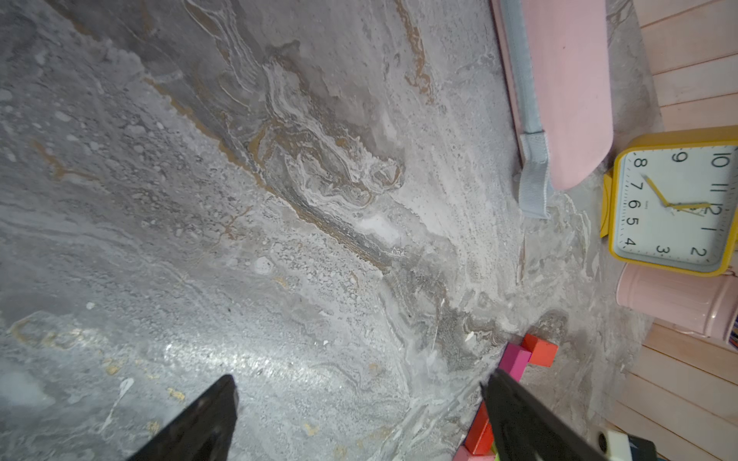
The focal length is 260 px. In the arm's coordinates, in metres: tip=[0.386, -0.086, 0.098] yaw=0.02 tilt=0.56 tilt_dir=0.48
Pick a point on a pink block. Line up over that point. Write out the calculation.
Pink block: at (516, 357)
Going straight down, the gripper lands at: (300, 293)
Offset right in the image ≈ 0.232 m
Offset up in the image ≈ -0.120 m
Image right, in the arm's axes = (cos(yaw), sin(yaw)) = (cos(0.02), sin(0.02)) = (1.000, 0.020)
Image up, in the arm's axes = (-sin(yaw), cos(yaw)) = (-0.020, 1.000)
Move = offset right × image right + offset up × image up = 0.232 × (1.000, 0.020) + (-0.120) × (-0.020, 1.000) = (0.234, -0.115) m
Target = tip + move = (0.386, -0.086) + (0.234, -0.115) = (0.620, -0.201) m
Length of the move = √(0.234² + (-0.115)²) = 0.261 m
Lined up before the move (within 0.02 m)? 0.261 ≥ 0.02, so no
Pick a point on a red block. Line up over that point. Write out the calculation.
Red block: at (542, 349)
Going straight down, the gripper lands at: (300, 293)
Offset right in the image ≈ 0.282 m
Offset up in the image ≈ -0.127 m
Image right, in the arm's axes = (cos(yaw), sin(yaw)) = (cos(0.02), sin(0.02)) = (1.000, 0.020)
Image up, in the arm's axes = (-sin(yaw), cos(yaw)) = (-0.020, 1.000)
Move = offset right × image right + offset up × image up = 0.282 × (1.000, 0.020) + (-0.127) × (-0.020, 1.000) = (0.285, -0.121) m
Target = tip + move = (0.386, -0.086) + (0.285, -0.121) = (0.671, -0.207) m
Length of the move = √(0.285² + (-0.121)²) = 0.310 m
Lined up before the move (within 0.02 m)? 0.310 ≥ 0.02, so no
